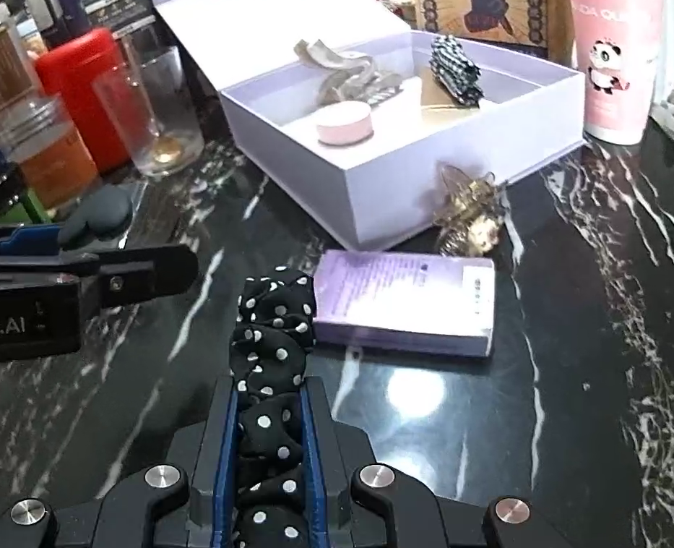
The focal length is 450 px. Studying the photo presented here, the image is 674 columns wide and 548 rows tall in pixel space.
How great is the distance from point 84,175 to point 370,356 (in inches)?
13.63

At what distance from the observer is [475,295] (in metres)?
0.198

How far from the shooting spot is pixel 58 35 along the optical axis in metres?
0.350

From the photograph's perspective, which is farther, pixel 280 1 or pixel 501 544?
pixel 280 1

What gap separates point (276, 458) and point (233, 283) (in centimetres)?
17.5

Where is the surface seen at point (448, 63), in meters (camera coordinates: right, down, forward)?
(0.084, -0.147, 0.284)

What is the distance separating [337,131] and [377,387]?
0.227 metres

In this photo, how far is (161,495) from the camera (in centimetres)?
6.6

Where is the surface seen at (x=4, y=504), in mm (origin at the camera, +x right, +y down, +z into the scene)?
(-165, 122, 159)

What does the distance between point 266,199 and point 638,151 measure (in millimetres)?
305

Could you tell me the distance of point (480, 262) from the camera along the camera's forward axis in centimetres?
21.4

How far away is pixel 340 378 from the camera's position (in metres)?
0.198

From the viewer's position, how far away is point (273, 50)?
0.396 meters

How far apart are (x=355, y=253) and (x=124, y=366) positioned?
0.141 m

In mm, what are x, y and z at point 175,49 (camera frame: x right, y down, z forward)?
(-138, -201, 341)

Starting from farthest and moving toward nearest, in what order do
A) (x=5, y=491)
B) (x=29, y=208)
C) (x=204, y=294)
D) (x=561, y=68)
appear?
(x=29, y=208), (x=561, y=68), (x=204, y=294), (x=5, y=491)

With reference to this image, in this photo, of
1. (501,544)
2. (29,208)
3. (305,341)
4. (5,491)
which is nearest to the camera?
(501,544)

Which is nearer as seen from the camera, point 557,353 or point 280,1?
point 557,353

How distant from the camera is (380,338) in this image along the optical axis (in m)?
0.202

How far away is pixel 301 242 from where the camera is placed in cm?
27.7

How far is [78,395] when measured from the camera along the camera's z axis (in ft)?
0.692

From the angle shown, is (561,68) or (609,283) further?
(561,68)

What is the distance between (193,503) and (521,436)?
138 mm
